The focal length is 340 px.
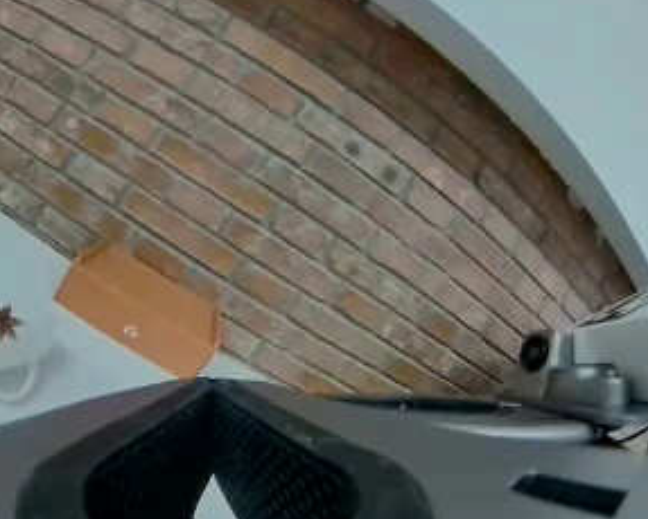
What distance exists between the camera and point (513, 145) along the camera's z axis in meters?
0.69

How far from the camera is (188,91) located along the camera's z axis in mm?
482

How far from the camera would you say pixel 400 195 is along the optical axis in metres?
0.63

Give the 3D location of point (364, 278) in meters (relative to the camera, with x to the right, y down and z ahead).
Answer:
(0.074, 0.035, 0.652)

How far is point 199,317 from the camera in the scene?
518mm

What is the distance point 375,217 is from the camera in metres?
0.63

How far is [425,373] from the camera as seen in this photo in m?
0.75

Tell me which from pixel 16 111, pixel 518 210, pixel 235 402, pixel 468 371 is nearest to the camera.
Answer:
pixel 235 402

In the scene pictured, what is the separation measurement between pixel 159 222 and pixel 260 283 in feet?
0.68

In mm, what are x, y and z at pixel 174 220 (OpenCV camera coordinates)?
(-244, -64, 525)

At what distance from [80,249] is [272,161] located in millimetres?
372

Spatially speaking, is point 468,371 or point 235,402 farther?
point 468,371

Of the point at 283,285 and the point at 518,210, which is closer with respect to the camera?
the point at 283,285

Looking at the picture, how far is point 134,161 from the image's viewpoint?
0.48 meters

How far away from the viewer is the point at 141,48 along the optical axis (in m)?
0.44

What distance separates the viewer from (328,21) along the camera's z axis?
0.52 metres

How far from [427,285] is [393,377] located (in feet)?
0.66

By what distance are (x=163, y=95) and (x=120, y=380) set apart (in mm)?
441

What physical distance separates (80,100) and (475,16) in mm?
648

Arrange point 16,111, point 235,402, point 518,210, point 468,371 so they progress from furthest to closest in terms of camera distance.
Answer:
point 468,371, point 518,210, point 16,111, point 235,402

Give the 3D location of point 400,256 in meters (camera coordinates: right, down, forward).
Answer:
(0.142, -0.005, 0.662)

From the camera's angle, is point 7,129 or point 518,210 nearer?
point 7,129

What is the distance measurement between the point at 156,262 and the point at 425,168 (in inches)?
20.12
